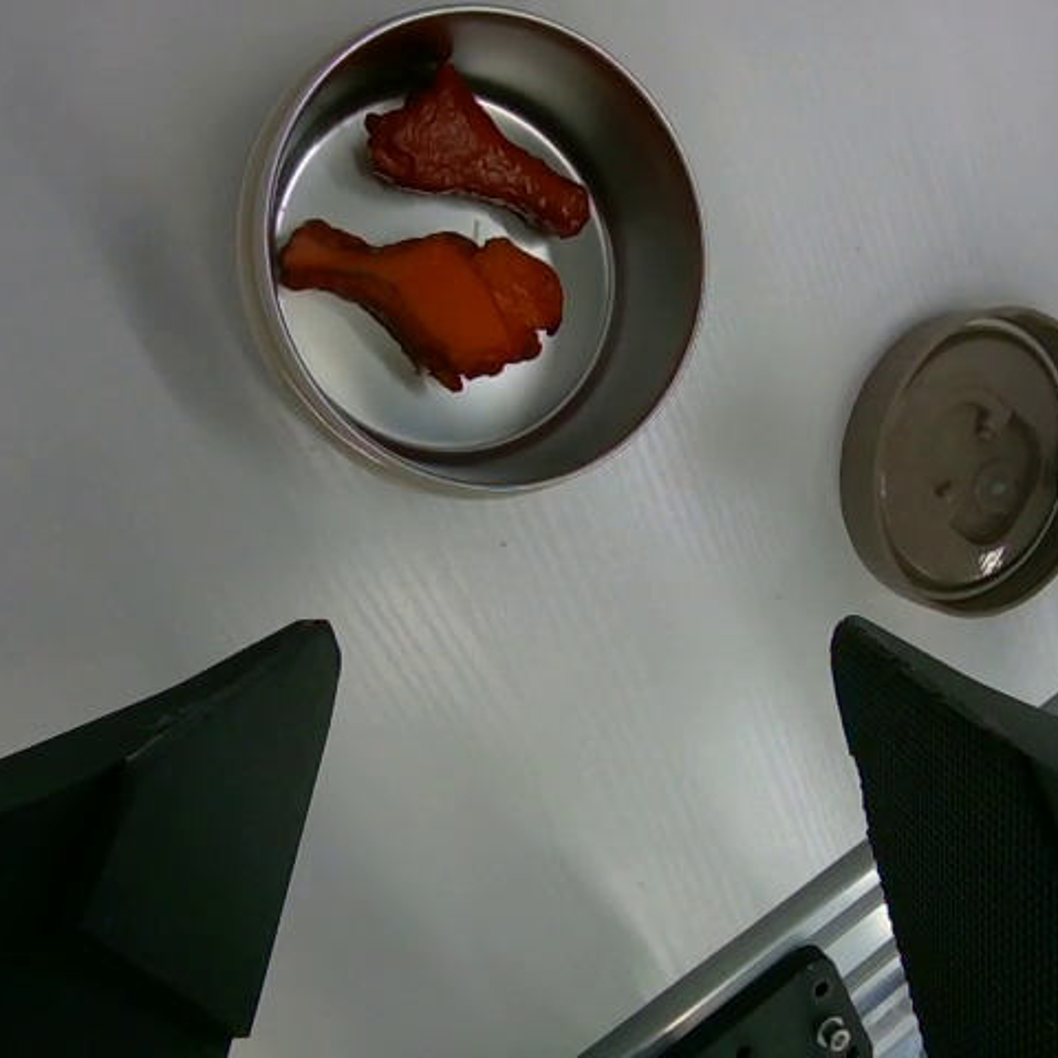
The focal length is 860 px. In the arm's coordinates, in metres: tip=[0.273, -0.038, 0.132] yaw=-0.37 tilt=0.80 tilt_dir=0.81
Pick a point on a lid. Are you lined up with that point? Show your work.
Lid: pixel (979, 408)
Spot straight below the gripper: (437, 539)
Gap right in the picture ≈ 0.209 m
Gap up in the picture ≈ 0.038 m
Picture right, in the arm's axes = (cos(yaw), sin(yaw)) = (cos(-0.37), sin(-0.37)) = (0.932, -0.362)
Picture up, in the arm's axes = (-sin(yaw), cos(yaw)) = (0.362, 0.932)
Move = gap right · picture right + gap up · picture up = 0.209 · (0.932, -0.362) + 0.038 · (0.362, 0.932) = (0.209, -0.040) m
New position = tip + move = (0.273, -0.038) + (0.209, -0.040) = (0.482, -0.078) m
Length of the move = √(0.209² + (-0.040)²) = 0.213 m
Lined up (within 0.02 m)? 0.213 ≥ 0.02, so no
